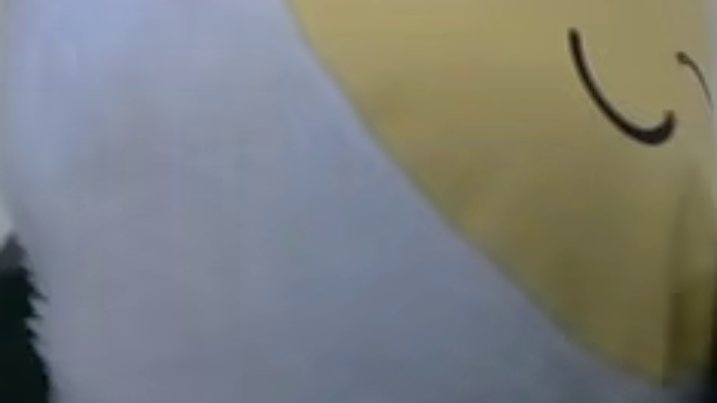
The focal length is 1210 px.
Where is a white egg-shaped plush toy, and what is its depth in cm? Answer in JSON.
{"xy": [364, 172], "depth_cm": 6.3}
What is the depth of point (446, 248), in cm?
6.4
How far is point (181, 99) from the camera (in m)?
0.066
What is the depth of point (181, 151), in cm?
6.5
